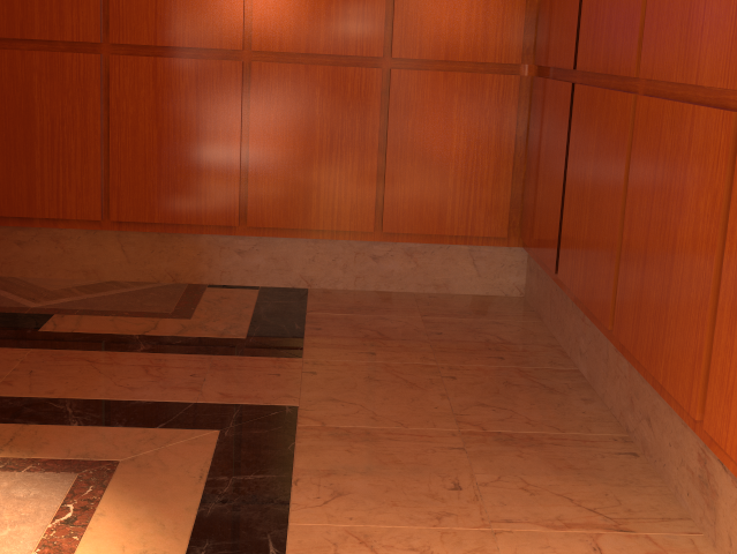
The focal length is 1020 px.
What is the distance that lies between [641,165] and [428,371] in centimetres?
115

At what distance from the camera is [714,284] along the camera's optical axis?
243 centimetres

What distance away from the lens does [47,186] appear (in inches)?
183

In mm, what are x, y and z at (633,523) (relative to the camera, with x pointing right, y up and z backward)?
(673, -624, -2599)

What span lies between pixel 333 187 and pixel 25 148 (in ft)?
4.60

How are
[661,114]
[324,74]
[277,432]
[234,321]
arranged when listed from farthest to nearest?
[324,74]
[234,321]
[277,432]
[661,114]

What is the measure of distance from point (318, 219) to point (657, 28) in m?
2.17

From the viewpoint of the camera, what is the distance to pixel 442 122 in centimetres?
466

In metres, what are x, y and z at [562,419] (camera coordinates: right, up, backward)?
(0.63, -0.46, -3.30)

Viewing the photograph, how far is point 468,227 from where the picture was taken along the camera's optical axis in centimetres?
478

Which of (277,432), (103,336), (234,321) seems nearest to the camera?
(277,432)

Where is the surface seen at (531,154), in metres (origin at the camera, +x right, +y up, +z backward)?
(0.74, 0.56, -4.62)

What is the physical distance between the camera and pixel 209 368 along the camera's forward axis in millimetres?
3626

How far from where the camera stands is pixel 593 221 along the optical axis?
11.5 feet

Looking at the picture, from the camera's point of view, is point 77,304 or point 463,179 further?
point 463,179

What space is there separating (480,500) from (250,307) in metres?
2.00

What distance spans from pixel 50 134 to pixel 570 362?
8.23 ft

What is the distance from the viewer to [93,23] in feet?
14.8

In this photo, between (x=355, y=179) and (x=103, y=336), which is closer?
(x=103, y=336)

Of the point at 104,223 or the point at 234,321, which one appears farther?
the point at 104,223

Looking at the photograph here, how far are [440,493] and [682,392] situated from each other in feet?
2.23

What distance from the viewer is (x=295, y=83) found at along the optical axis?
15.1 ft

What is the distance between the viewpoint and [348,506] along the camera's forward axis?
2.62 metres
